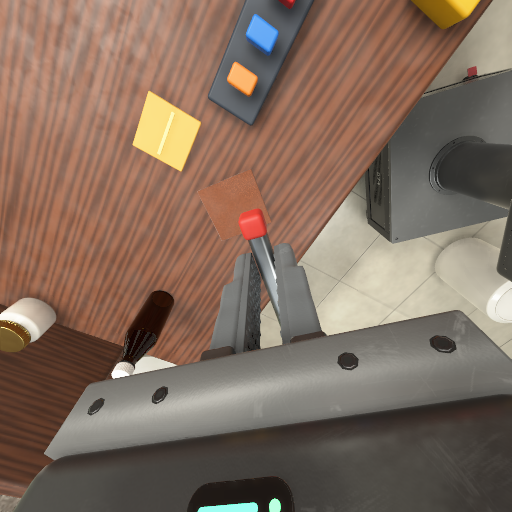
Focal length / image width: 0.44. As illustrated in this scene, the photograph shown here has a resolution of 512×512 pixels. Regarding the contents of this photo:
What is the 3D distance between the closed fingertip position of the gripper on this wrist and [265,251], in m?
0.014

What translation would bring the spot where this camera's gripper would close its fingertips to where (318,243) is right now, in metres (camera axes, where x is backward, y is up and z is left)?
(-1.168, 0.072, -0.335)

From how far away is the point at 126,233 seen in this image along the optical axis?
1.615ft

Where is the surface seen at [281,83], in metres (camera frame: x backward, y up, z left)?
(-0.376, 0.269, -0.040)

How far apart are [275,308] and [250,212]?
6.9 cm

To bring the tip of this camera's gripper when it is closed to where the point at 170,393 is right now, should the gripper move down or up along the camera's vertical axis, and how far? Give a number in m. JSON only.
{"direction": "down", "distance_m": 0.034}

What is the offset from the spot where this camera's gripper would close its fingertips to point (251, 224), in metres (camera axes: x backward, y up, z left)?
(0.023, 0.021, 0.009)

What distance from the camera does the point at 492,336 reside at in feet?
5.448

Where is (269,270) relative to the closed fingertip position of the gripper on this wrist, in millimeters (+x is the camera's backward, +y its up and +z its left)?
(6, -5, -1)

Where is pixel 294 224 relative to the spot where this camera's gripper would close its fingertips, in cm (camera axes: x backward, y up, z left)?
(-33.1, 6.7, -7.0)

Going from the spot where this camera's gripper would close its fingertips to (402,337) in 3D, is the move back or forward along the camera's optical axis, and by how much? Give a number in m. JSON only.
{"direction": "back", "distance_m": 0.096}

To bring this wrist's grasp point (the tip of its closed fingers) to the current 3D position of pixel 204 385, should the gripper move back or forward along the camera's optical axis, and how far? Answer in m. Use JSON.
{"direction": "back", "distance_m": 0.090}

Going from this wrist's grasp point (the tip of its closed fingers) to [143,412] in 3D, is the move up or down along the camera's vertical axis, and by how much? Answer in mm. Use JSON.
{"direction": "down", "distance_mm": 37}

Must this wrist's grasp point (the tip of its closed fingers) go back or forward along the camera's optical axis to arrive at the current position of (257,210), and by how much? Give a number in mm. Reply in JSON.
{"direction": "back", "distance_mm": 18}

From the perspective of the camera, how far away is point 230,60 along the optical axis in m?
0.347

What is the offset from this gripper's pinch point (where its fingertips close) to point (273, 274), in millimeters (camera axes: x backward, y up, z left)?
(4, -8, -4)

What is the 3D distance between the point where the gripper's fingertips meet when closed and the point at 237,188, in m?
0.322

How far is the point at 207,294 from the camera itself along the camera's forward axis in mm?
565
